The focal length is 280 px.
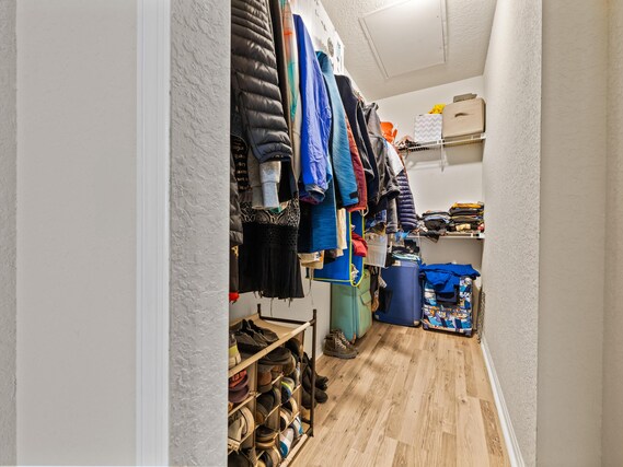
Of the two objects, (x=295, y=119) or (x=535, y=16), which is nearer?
(x=295, y=119)

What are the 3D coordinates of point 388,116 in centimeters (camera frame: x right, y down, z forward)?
(90, -139, 331)

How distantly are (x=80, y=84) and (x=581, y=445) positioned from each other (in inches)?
58.4

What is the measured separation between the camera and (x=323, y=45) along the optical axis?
1.44 meters

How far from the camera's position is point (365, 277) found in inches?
95.3

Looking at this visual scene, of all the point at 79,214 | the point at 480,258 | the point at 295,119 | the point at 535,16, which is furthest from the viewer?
the point at 480,258

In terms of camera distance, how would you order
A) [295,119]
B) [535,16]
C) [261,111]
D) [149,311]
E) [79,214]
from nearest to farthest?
[149,311] < [79,214] < [261,111] < [295,119] < [535,16]

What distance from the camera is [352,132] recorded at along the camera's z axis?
114 cm

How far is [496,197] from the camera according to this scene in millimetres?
1848

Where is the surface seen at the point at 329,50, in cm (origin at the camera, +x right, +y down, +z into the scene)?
(9, -100, 151)

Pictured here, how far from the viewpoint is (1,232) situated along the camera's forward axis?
452mm

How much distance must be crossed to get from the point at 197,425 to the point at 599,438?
1157 millimetres

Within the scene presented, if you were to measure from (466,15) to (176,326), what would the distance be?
268 centimetres

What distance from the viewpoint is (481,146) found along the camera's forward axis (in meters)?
2.84

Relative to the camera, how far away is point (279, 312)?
1.61 m

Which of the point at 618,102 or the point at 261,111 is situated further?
the point at 618,102

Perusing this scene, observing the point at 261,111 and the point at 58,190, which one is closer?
the point at 58,190

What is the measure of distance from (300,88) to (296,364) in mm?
1129

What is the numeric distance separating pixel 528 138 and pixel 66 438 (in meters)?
1.50

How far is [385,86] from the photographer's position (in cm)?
304

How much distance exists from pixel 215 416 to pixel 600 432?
1128 millimetres

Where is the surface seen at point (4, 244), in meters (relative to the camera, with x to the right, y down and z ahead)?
(-0.52, 0.02, 0.45)

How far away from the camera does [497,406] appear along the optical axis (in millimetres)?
1532
